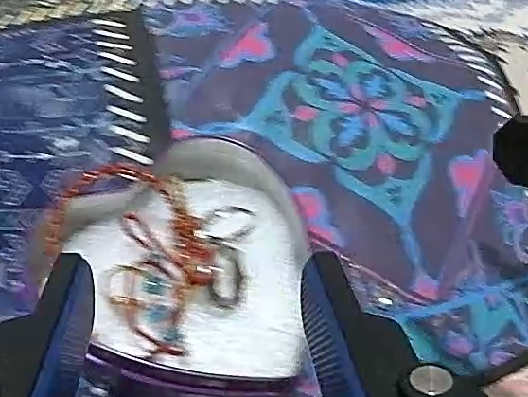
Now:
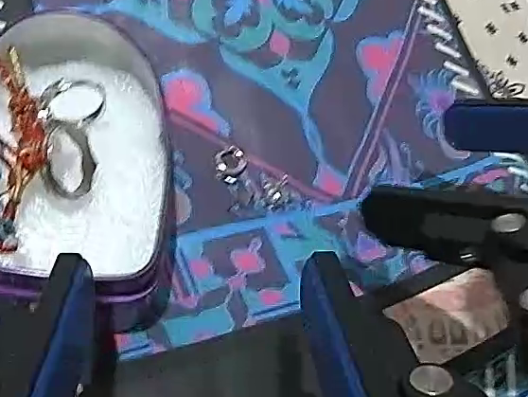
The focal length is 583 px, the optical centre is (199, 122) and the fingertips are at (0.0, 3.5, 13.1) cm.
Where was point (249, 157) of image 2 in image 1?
[360, 266]
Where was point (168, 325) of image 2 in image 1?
out of view
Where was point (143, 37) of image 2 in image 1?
[271, 156]
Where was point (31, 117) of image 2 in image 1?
[195, 238]
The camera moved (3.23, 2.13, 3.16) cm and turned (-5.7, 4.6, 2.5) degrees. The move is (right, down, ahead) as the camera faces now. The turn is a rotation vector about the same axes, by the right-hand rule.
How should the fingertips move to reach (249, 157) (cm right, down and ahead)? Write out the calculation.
Same point in image 1: (360, 266)
Lens distortion: too large to triangulate
Estimated depth ≈ 20.8 cm
Right of the camera = (x - centre x) * depth / focal length = (249 - 199) * 20.8 / 583 = 1.8 cm
Down from the camera = (y - centre y) * depth / focal length = (157 - 122) * 20.8 / 583 = 1.2 cm
Offset = (right, down, depth) - fingertips = (1.8, 1.2, 20.8) - (0.0, 3.5, 13.1) = (1.8, -2.3, 7.7) cm
If I closed now, would that point be between the fingertips? no
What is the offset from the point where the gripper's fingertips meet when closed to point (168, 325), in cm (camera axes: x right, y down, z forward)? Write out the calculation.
Same point in image 1: out of view, so can't triangulate
Estimated depth ≈ 16.1 cm
Right of the camera ≈ -0.9 cm
Down from the camera ≈ 5.8 cm
Offset = (right, down, depth) - fingertips = (-0.9, 5.8, 16.1) - (0.0, 3.5, 13.1) = (-0.9, 2.3, 3.0) cm
If I closed now, would that point be between the fingertips? no
